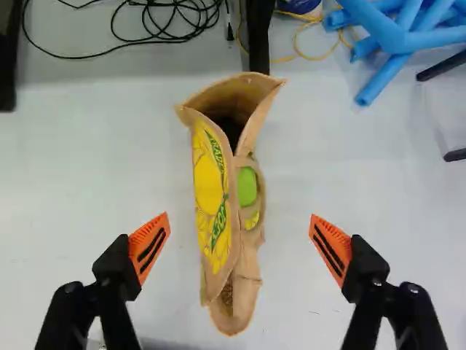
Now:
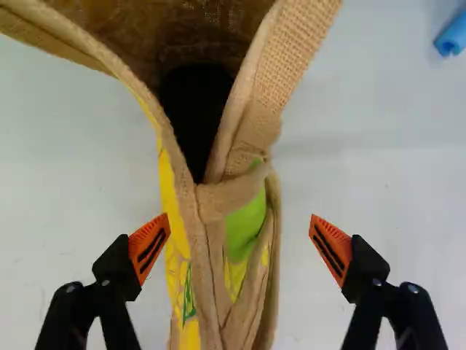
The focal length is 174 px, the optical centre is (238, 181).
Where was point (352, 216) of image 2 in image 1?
[315, 205]
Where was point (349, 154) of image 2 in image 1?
[308, 165]
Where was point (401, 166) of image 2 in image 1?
[343, 172]
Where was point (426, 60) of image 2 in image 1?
[351, 109]
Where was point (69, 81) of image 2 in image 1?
[144, 123]
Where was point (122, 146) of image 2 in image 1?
[172, 159]
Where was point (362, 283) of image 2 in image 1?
on the gripper
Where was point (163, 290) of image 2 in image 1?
[191, 255]
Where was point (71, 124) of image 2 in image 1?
[143, 147]
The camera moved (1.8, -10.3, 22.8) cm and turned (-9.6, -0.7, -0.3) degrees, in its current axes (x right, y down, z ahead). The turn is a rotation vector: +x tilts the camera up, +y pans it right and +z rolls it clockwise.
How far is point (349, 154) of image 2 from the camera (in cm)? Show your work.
In image 1: (308, 165)
Lens distortion: small
With the camera's turn undone = (308, 165) rotated by (9.6, 0.7, 0.3) degrees = (313, 135)
Disparity in x = 313 − 349 = -36 px
Pixels from centre = 313 − 238 = 75 px
Depth = (focal length × move right − pixels from centre × move ahead) / disparity = (174 × 1.8 − 75 × 22.8) / (-36) = (313.2 − 1710) / (-36) = -1396.8 / (-36) = 38.8 cm
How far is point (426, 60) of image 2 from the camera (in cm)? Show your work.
In image 1: (351, 109)
Lens distortion: too large to triangulate
Estimated depth ≈ 37.3 cm
